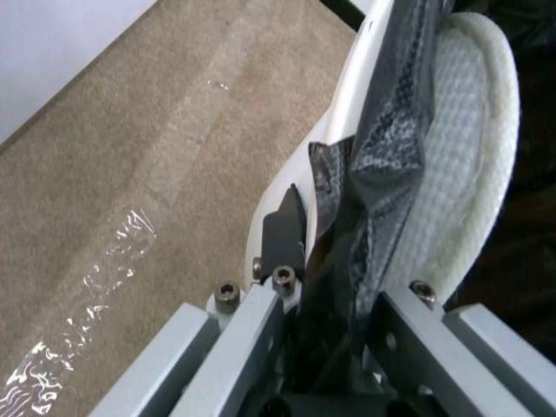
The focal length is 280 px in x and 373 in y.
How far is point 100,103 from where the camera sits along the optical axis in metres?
0.468

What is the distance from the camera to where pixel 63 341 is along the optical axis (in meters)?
0.337

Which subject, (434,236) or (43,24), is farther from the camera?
(43,24)

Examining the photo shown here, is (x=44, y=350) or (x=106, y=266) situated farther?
(x=106, y=266)

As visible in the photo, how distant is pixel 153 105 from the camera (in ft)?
1.675

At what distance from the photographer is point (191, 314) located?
0.268ft

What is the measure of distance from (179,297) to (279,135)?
331 mm

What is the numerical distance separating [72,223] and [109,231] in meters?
0.047

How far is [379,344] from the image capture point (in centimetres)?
9.2

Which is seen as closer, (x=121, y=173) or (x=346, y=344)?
(x=346, y=344)

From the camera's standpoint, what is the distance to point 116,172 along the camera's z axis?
0.439 metres

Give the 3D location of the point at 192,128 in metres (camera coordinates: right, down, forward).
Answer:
(-0.159, -0.111, 0.528)

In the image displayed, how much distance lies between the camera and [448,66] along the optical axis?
0.359ft

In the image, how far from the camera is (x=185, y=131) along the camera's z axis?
519 mm

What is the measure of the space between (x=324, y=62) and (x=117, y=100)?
0.542 metres

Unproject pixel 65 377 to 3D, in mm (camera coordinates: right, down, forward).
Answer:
(-248, 149, 326)

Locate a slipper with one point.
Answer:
[469, 168]

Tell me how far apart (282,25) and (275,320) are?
806 millimetres
